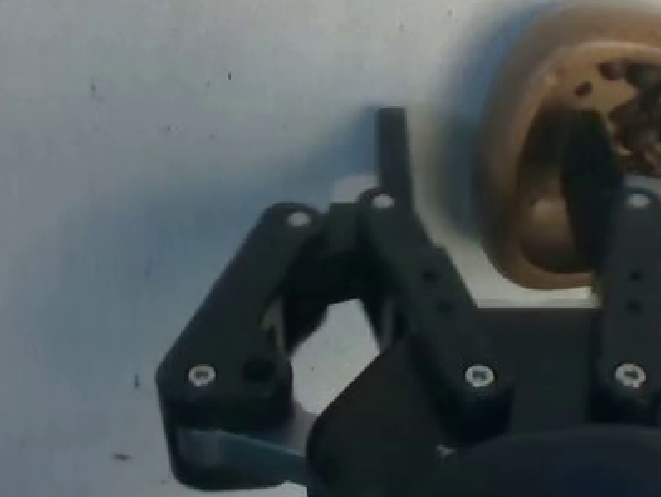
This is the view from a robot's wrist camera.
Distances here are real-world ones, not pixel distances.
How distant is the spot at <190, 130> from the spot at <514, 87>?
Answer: 0.082 m
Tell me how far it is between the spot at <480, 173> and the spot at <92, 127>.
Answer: 0.099 m
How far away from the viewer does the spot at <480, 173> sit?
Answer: 0.257 m
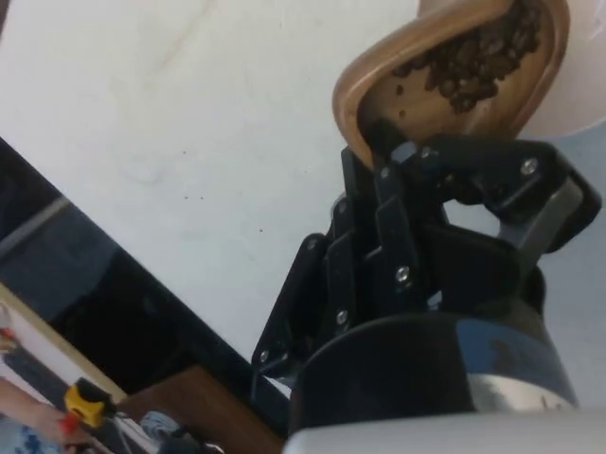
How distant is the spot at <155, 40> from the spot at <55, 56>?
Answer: 0.133 m
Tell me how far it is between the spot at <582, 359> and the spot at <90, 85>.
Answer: 0.500 m
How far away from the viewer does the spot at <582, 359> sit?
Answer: 0.477 m
